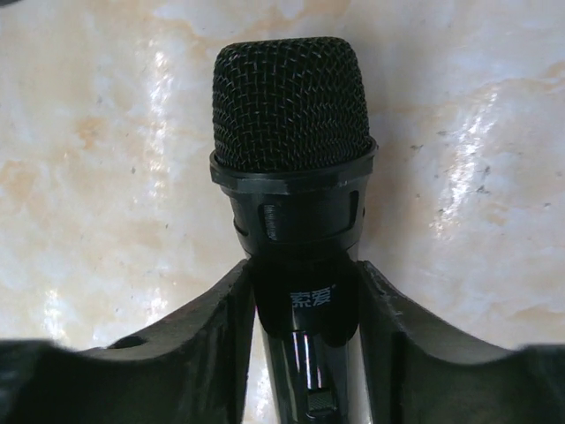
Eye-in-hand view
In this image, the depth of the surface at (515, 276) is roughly 14.4 cm.
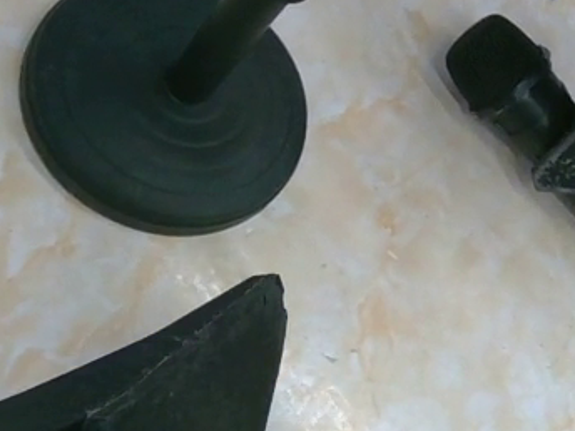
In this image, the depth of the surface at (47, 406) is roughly 9.1 cm.
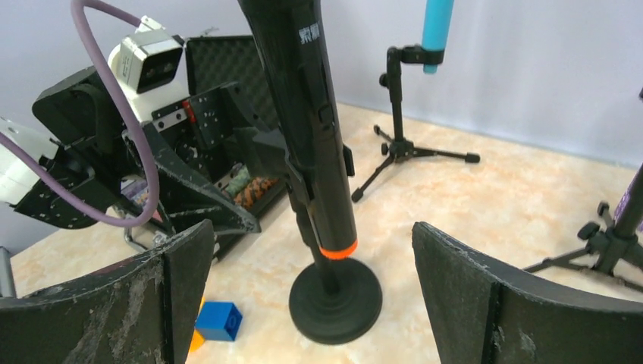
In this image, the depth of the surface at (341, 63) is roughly 76.8 cm.
